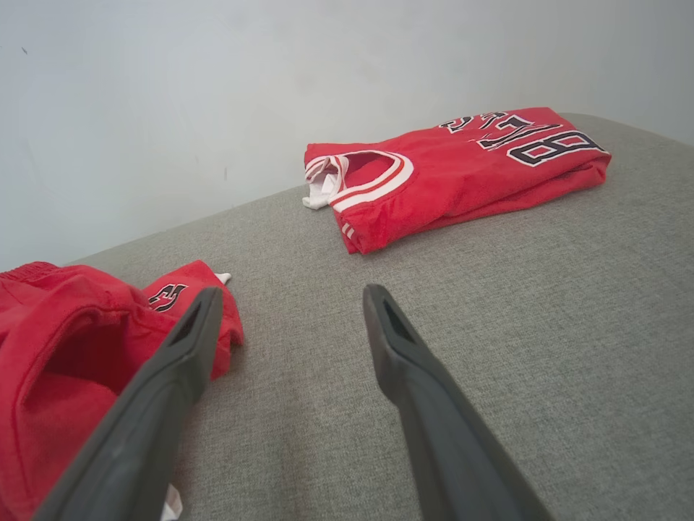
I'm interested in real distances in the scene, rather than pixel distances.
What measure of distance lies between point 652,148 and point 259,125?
426 millimetres

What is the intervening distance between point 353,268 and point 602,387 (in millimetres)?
138

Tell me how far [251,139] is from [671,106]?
650 mm

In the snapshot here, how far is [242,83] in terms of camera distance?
46.0 centimetres

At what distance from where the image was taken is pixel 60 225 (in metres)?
0.505

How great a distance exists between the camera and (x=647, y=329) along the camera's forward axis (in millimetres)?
168

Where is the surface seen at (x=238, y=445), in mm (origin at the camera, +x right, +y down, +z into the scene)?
(-50, 85, 158)

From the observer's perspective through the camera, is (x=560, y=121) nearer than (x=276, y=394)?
No

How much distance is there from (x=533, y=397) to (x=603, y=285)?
7.8cm

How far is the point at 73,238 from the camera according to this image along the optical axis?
0.520 meters

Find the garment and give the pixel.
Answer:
(23, 346)

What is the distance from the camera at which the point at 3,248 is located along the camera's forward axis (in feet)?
1.657

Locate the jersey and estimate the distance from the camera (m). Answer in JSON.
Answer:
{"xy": [457, 167], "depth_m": 0.262}

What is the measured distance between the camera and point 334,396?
0.168 m

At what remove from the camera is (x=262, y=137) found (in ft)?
1.643

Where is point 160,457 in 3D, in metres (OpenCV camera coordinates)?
(-0.035, 0.037, 0.062)

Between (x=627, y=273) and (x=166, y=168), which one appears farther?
(x=166, y=168)

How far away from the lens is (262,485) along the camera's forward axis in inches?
5.67

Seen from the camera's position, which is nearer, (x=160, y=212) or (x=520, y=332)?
(x=520, y=332)
